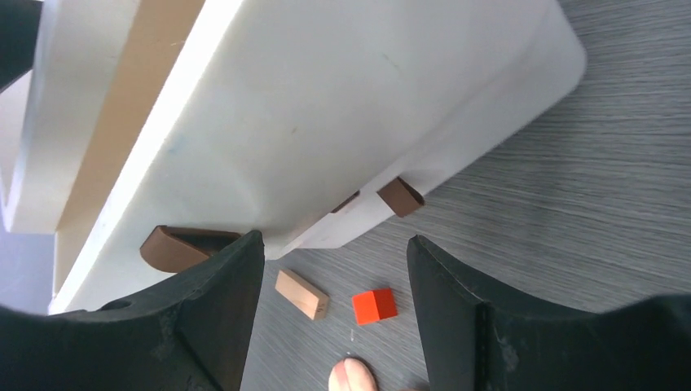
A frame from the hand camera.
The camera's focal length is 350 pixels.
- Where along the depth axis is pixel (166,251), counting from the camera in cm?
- 13.3 cm
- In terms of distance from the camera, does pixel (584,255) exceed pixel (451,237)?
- no
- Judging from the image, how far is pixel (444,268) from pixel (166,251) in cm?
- 10.1 cm
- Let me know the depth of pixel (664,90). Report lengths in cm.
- 18.8 cm
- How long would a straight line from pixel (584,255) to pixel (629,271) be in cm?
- 2.2 cm
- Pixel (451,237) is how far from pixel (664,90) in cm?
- 14.9 cm
